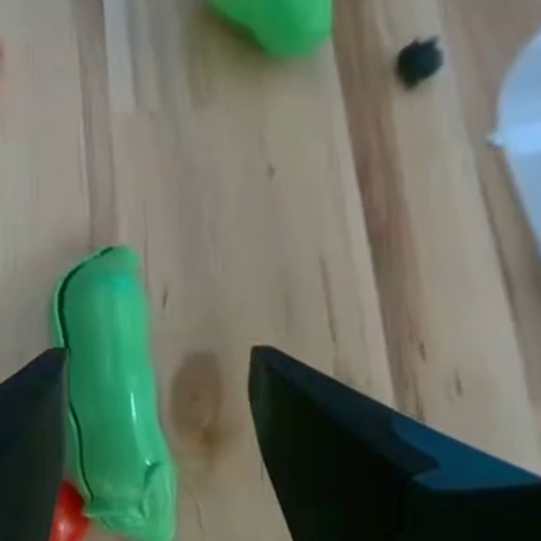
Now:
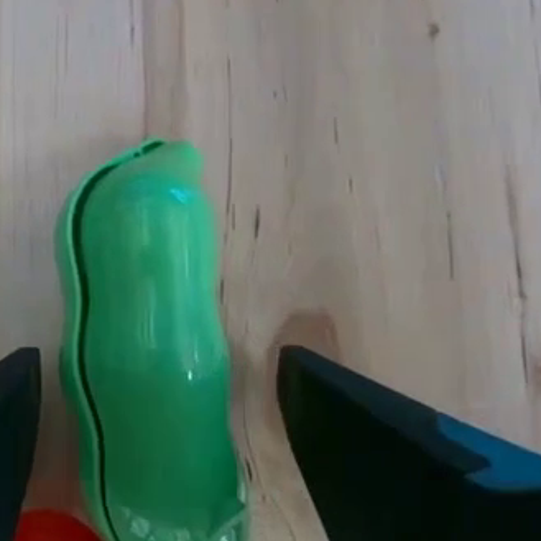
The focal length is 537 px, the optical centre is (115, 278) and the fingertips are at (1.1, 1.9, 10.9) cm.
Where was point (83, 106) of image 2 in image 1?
[51, 227]
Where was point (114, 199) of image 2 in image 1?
[84, 286]
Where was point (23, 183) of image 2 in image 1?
[11, 282]
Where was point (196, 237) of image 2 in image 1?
[135, 308]
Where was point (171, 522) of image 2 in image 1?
[125, 481]
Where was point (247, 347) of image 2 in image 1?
[160, 377]
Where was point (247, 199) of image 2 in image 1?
[158, 282]
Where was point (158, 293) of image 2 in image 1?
[113, 344]
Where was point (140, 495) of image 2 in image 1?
[107, 467]
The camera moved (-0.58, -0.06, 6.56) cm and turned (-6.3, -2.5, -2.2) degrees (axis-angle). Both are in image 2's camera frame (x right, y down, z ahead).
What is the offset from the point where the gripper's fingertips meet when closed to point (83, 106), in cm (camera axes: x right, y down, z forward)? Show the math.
Match in image 1: (51, 227)
Lens distortion: small
With the camera's turn undone = (51, 227) rotated by (6.3, 2.5, 2.2) degrees = (77, 165)
Shift in y = 165 - 106 = 59 px
Pixels from centre = 165 - 278 = -113 px
Depth = (focal length * move down - pixels from centre * move ahead) / shift = (537 * (-0.06) - (-113) * 6.56) / 59 = (-32.22 - (-741.28)) / 59 = 709.06 / 59 = 12.0 cm
Right of the camera = (x - centre x) * depth / focal length = (83 - 115) * 12.0 / 537 = -0.7 cm
Down from the camera = (y - centre y) * depth / focal length = (106 - 278) * 12.0 / 537 = -3.8 cm
Offset = (right, down, depth) - fingertips = (-0.7, -3.8, 12.0) - (1.1, 1.9, 10.9) = (-1.8, -5.7, 1.1) cm
Would the fingertips close on that exact spot? no
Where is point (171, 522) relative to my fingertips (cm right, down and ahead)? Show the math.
Match in image 1: (125, 481)
Lens distortion: small
With the camera's turn undone = (125, 481) rotated by (6.3, 2.5, 2.2) degrees = (141, 417)
Shift in y = 417 - 522 = -105 px
Pixels from centre = 417 - 278 = 139 px
Depth = (focal length * move down - pixels from centre * move ahead) / shift = (537 * (-0.06) - 139 * 6.56) / (-105) = (-32.22 - 911.84) / (-105) = -944.06 / (-105) = 9.0 cm
Right of the camera = (x - centre x) * depth / focal length = (171 - 115) * 9.0 / 537 = 0.9 cm
Down from the camera = (y - centre y) * depth / focal length = (522 - 278) * 9.0 / 537 = 4.1 cm
Offset = (right, down, depth) - fingertips = (0.9, 4.1, 9.0) - (1.1, 1.9, 10.9) = (-0.2, 2.2, -1.9) cm
Would the fingertips close on that exact spot? maybe
